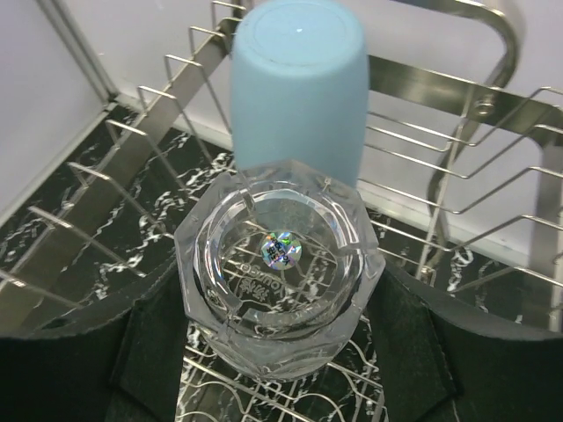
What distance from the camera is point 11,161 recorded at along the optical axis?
2.036 ft

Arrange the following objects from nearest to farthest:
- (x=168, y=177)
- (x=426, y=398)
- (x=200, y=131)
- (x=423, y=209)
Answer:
(x=426, y=398) → (x=423, y=209) → (x=168, y=177) → (x=200, y=131)

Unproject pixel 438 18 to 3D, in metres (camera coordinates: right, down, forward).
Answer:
(0.149, -0.190, 0.330)

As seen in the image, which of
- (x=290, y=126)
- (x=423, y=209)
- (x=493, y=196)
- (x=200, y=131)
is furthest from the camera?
(x=200, y=131)

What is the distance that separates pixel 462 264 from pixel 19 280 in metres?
0.568

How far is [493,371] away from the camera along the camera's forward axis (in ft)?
0.187

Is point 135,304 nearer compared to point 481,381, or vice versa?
point 481,381

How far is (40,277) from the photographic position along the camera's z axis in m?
0.187

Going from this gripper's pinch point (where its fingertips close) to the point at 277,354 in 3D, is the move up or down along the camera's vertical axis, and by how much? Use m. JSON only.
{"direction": "down", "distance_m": 0.024}

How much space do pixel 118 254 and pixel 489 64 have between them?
571 mm

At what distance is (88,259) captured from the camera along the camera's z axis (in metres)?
0.557

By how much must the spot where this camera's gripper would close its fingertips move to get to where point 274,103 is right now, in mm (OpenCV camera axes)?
(-3, -69, 5)

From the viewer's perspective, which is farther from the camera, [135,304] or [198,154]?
[198,154]

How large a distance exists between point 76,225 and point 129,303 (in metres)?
0.131

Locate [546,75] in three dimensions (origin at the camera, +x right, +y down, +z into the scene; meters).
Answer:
(0.255, -0.136, 0.331)

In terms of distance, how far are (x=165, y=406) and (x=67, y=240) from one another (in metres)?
0.129

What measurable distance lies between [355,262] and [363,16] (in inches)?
13.57

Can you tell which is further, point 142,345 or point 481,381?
point 142,345

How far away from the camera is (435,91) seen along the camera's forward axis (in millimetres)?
241

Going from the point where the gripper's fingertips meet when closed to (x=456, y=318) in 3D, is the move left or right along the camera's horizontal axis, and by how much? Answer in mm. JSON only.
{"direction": "right", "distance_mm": 40}

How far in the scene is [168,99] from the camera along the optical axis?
22.1 cm

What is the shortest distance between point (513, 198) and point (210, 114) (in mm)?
516

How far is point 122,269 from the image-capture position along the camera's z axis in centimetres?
55.1

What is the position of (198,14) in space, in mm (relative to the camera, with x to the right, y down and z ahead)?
(-117, -271, 461)

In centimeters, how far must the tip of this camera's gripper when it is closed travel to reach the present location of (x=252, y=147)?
6.7

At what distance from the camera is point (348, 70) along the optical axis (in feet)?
0.479

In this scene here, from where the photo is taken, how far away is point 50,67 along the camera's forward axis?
61.6 centimetres
